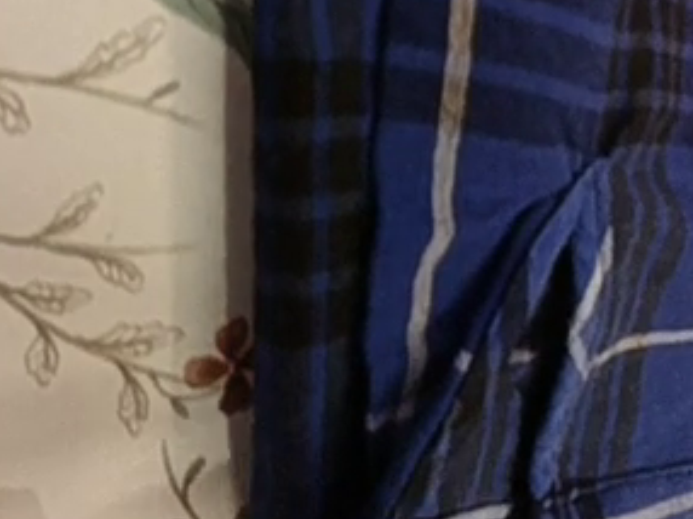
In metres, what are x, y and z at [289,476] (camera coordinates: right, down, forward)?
(-0.008, 0.031, 0.116)

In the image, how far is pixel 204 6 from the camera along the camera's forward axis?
10.2cm

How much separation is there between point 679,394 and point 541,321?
2.23 inches

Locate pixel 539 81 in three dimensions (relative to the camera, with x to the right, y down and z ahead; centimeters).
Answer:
(2.8, -2.5, 11.7)

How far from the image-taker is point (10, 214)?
95 millimetres

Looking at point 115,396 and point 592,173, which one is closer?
point 115,396

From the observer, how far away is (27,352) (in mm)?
101

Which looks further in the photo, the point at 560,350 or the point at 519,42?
the point at 560,350

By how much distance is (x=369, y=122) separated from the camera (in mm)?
110

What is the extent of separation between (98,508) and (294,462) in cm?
2.9

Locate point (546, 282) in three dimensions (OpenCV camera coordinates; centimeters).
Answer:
(3.5, 0.4, 14.1)

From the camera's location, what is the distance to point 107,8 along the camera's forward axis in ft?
0.311

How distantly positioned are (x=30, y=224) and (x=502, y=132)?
0.066 metres

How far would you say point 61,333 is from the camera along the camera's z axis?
103 millimetres

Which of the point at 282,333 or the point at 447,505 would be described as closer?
the point at 282,333

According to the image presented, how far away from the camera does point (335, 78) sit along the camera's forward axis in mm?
103

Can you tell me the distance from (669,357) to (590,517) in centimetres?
3.7

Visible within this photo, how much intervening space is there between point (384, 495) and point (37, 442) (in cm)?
5.1

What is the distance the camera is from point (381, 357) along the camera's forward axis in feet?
0.385

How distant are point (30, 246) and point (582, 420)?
114mm

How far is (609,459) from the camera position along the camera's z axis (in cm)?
17.0
